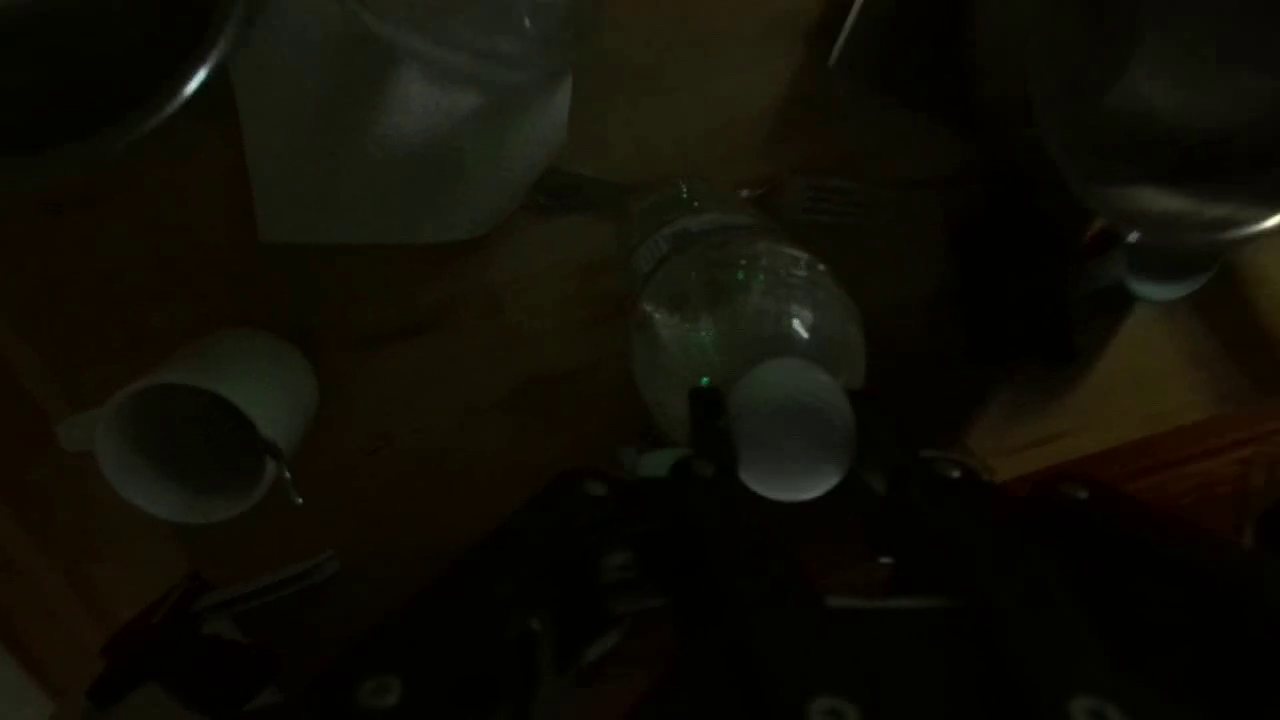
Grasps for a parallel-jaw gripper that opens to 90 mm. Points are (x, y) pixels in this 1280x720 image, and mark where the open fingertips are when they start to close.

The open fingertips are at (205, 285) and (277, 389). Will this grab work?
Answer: No

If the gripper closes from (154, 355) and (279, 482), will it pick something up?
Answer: Yes

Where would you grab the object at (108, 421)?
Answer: [[142, 364], [281, 480]]

